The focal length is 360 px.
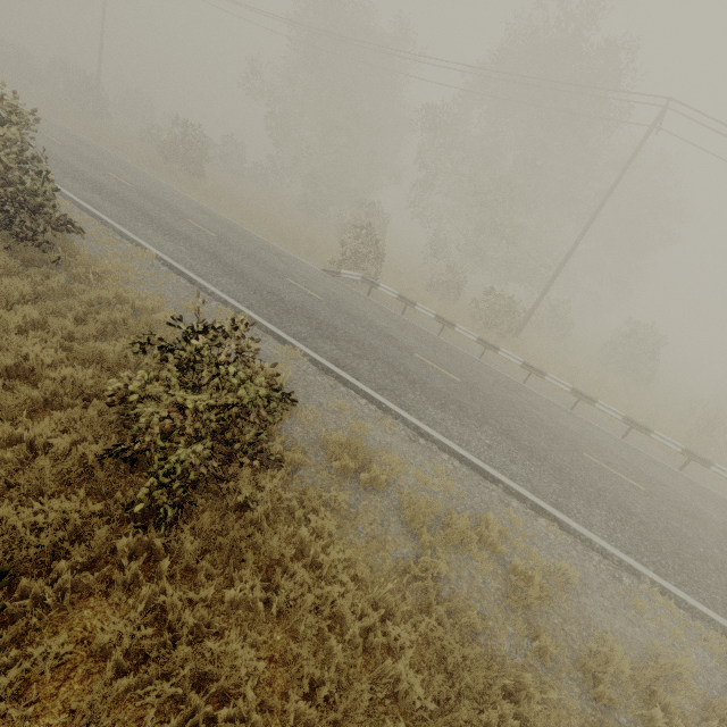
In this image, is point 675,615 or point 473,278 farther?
point 473,278

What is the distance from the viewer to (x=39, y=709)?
315 centimetres

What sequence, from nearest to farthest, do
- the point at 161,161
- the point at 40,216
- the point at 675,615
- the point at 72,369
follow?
1. the point at 72,369
2. the point at 675,615
3. the point at 40,216
4. the point at 161,161

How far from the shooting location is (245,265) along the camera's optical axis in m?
13.7

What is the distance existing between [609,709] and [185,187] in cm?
2785

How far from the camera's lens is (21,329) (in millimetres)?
6793

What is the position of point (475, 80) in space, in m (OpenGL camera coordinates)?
(8.18, 20.71, -26.56)

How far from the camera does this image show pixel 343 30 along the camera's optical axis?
26.6m

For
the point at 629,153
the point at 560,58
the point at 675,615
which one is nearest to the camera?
the point at 675,615

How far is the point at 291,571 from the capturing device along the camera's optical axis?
4.77 meters

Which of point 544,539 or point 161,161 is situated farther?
point 161,161

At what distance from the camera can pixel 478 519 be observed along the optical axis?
6.92 m

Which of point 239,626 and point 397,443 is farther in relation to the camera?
point 397,443

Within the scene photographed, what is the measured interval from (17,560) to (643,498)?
12793mm

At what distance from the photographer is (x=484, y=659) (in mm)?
4906

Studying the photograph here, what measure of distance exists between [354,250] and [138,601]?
16.7 meters

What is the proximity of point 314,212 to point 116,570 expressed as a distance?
99.0ft

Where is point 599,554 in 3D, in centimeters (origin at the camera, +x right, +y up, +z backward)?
(481, -391, -742)

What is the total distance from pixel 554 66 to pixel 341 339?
937 inches

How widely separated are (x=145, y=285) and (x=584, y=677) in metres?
12.2

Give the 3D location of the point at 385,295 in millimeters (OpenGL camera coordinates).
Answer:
(1147, 3501, -18828)

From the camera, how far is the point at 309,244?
70.0 feet
